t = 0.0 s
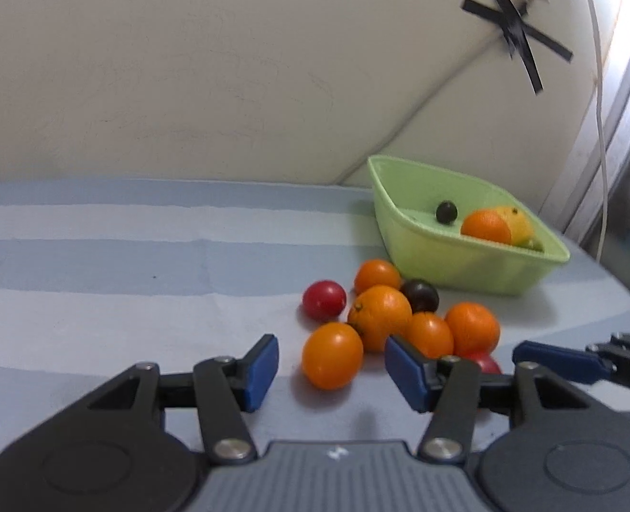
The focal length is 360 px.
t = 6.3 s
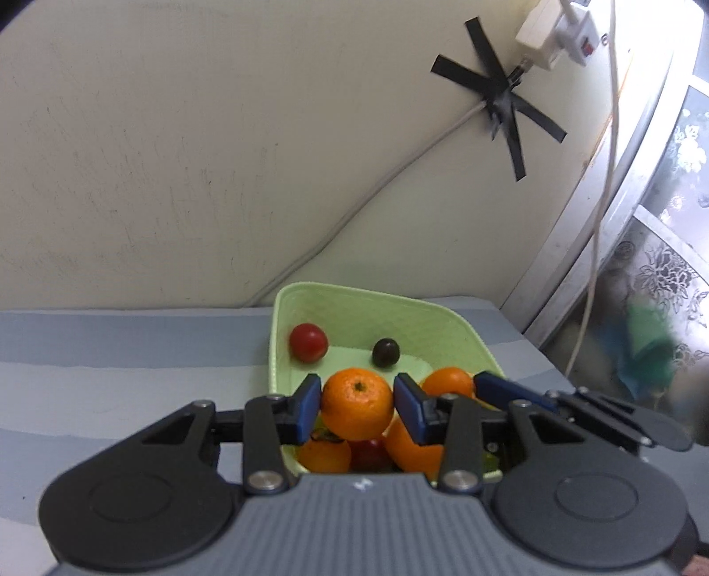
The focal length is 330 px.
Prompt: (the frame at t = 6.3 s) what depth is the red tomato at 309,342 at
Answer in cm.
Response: 23.8 cm

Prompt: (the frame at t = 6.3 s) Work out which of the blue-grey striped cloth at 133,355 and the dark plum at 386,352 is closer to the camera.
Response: The blue-grey striped cloth

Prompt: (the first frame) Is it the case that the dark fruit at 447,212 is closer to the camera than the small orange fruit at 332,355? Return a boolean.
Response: False

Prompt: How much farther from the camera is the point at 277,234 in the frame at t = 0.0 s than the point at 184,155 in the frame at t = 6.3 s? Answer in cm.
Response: 10.0 cm

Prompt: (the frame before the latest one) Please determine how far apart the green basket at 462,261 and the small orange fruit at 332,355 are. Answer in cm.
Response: 13.1 cm

